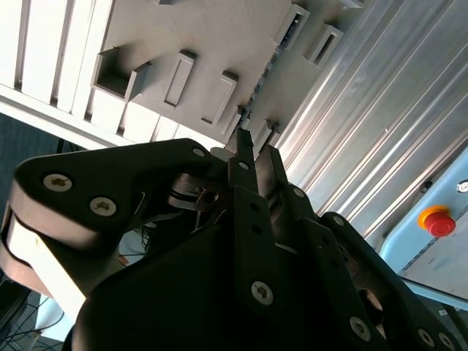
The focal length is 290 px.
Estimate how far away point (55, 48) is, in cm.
30.0
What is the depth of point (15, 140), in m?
1.302
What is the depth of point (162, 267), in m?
0.069
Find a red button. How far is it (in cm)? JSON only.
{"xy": [436, 219], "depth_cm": 33.1}
